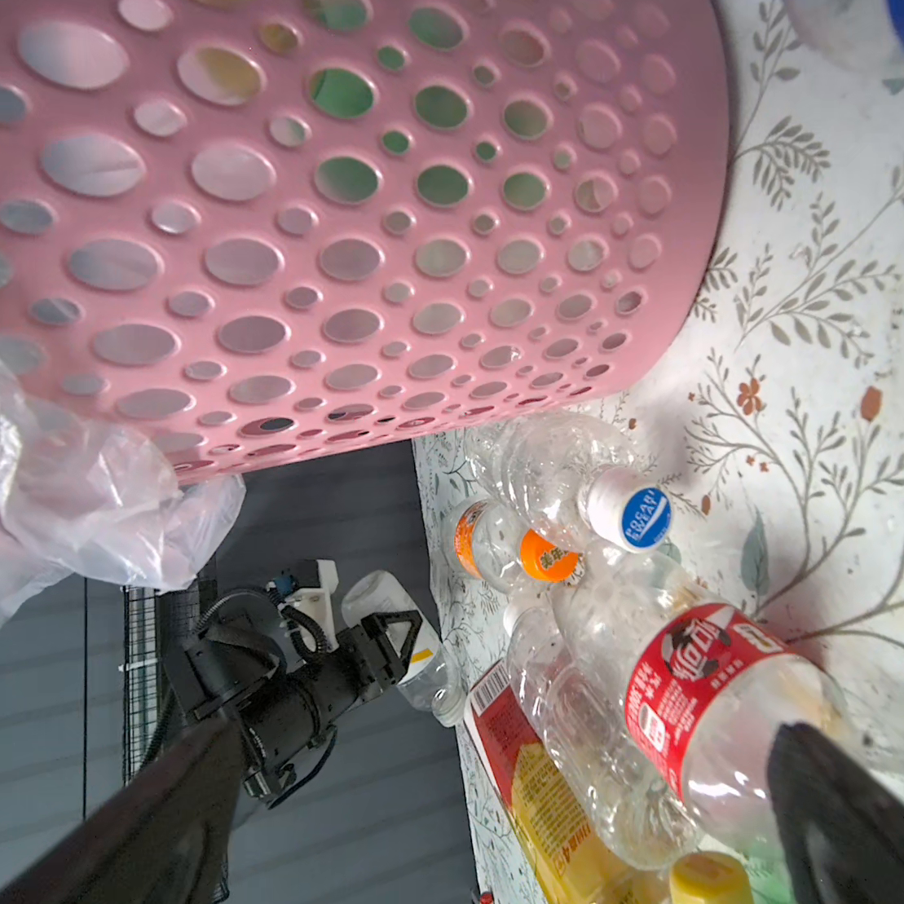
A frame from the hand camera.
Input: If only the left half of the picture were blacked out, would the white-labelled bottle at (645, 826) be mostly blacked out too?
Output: No
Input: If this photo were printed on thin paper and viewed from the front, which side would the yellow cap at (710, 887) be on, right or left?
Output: Right
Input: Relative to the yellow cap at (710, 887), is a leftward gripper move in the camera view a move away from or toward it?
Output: Away from
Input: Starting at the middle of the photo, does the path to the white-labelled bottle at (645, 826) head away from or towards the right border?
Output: Towards
